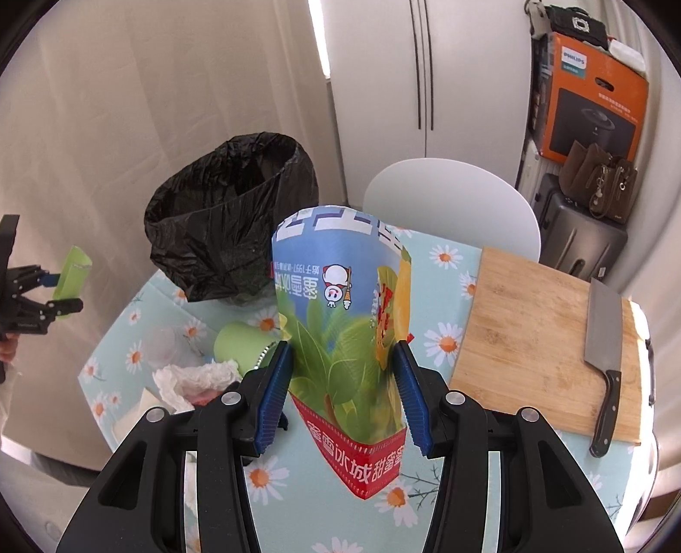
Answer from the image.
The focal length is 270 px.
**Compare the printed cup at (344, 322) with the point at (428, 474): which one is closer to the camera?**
the printed cup at (344, 322)

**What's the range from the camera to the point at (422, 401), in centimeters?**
Around 7.4 centimeters.

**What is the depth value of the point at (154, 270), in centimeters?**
The point at (154, 270) sits about 66.8 centimeters away.

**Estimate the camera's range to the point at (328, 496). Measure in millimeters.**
Around 204 millimeters.

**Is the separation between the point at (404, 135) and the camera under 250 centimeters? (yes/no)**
Yes

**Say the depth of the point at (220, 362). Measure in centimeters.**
It's roughly 29.4 centimeters from the lens.

